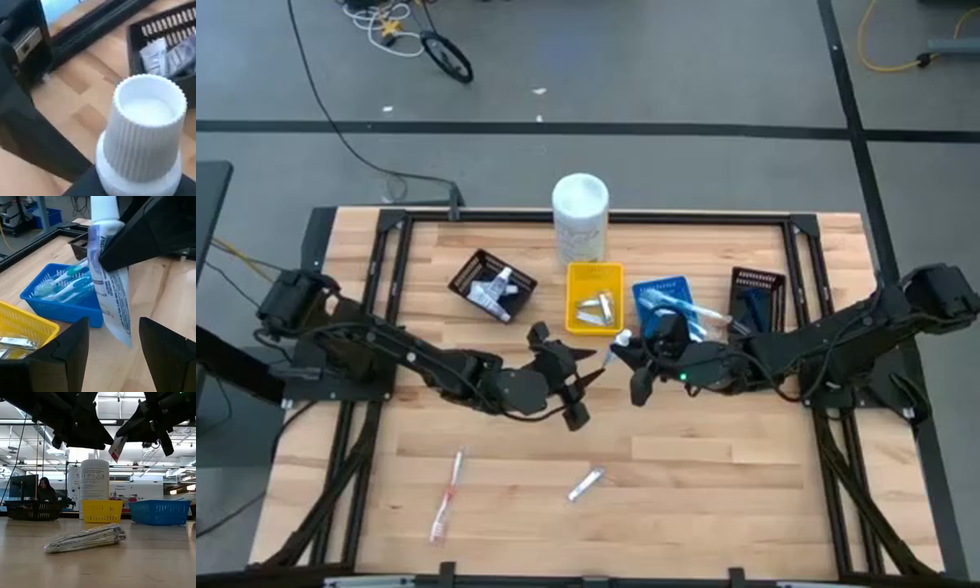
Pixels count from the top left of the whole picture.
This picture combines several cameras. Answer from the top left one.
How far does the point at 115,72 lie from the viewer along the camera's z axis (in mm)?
513

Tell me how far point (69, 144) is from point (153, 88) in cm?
8.2

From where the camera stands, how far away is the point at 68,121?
18.53 inches

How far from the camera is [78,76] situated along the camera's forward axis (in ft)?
1.79

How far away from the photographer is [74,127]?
1.492 ft

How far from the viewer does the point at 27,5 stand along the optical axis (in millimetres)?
198

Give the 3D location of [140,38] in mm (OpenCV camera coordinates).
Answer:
(56, -79, 483)

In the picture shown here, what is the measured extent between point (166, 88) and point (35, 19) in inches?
5.81

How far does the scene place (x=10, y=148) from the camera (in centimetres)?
18.2

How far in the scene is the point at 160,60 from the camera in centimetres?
43.1

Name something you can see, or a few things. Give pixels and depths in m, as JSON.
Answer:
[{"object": "small white tube", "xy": [139, 151], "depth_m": 0.074}]

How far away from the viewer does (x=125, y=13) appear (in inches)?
24.42

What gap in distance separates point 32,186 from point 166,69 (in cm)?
20.5

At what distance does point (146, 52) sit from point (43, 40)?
258 mm

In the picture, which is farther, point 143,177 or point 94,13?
point 94,13

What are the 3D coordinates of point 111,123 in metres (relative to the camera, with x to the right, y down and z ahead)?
(0.003, 0.005, 0.076)
